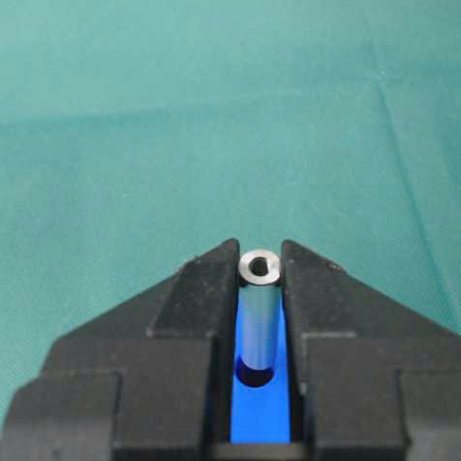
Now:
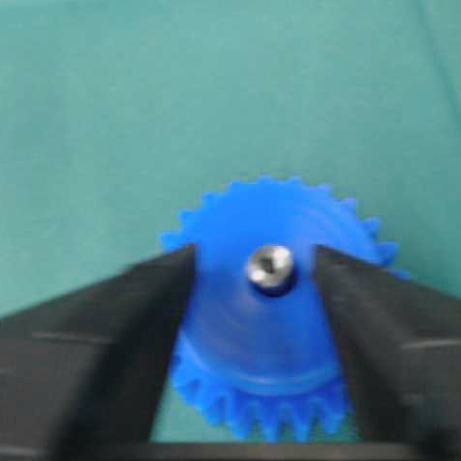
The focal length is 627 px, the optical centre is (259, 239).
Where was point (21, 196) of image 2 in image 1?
[42, 288]
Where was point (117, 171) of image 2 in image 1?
[125, 268]
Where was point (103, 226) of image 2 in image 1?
hidden
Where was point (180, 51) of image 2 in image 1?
[183, 165]
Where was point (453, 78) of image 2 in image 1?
[414, 195]
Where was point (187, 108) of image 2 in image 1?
[187, 215]
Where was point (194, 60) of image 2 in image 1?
[194, 173]
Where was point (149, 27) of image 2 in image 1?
[158, 144]
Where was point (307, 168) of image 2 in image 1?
hidden
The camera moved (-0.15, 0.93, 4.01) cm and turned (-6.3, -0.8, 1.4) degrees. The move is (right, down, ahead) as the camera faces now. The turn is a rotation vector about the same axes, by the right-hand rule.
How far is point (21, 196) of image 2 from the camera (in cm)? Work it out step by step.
Same point in image 1: (42, 288)
Lens distortion: small
With the camera's turn undone = (42, 288) rotated by (6.3, 0.8, -1.4) degrees = (53, 224)
Shift in x = 53 − 21 = 32 px
Pixels from centre = 53 − 259 = -206 px
Depth = (focal length × move right − pixels from centre × move ahead) / shift = (627 × (-0.15) − (-206) × 4.01) / 32 = (-94.05 − (-826.06)) / 32 = 732.01 / 32 = 22.9 cm
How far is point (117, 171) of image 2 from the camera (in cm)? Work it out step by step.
Same point in image 1: (125, 268)
Lens distortion: small
With the camera's turn undone = (125, 268) rotated by (6.3, 0.8, -1.4) degrees = (134, 202)
Shift in y = 202 − 171 = 31 px
Pixels from centre = 202 − 239 = -37 px
Depth = (focal length × move down − pixels from centre × move ahead) / shift = (627 × 0.93 − (-37) × 4.01) / 31 = (583.11 − (-148.37)) / 31 = 731.48 / 31 = 23.6 cm
